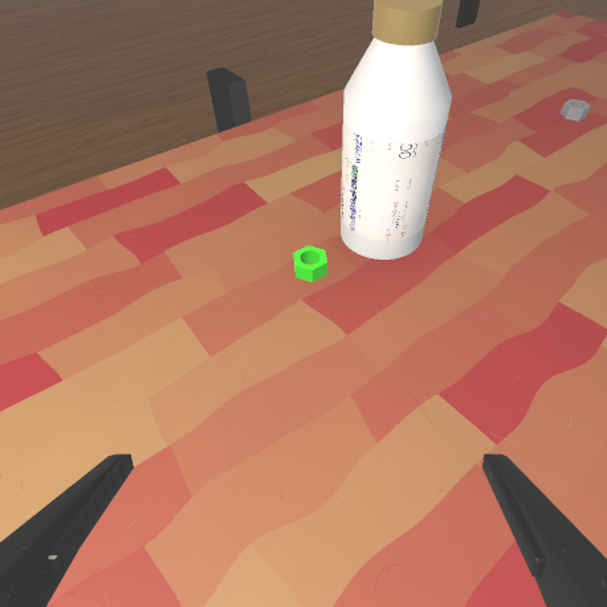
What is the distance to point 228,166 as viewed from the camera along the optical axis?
0.348m

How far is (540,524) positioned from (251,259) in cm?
22.1

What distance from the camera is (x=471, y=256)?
26.8 cm

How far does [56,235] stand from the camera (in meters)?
0.298

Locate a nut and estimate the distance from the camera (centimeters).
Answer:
(310, 257), 26.6 centimeters

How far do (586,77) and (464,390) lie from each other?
42.3 cm

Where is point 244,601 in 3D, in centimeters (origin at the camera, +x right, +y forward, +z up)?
(-2.1, 15.3, -10.8)

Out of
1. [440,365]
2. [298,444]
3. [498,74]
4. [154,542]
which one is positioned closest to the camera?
[154,542]

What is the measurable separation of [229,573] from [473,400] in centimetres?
12.9

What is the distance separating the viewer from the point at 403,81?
0.198 metres

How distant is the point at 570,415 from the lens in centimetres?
19.3

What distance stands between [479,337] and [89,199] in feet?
0.930

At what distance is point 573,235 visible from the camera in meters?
0.277

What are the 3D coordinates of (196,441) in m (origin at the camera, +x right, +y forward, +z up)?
(-0.048, 0.195, -0.063)

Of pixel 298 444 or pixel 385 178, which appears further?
pixel 385 178

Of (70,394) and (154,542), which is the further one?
(70,394)

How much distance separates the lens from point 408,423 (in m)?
0.195

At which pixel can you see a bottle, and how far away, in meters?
(394, 127), 0.207 meters

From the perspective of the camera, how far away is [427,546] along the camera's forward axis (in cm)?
16.0
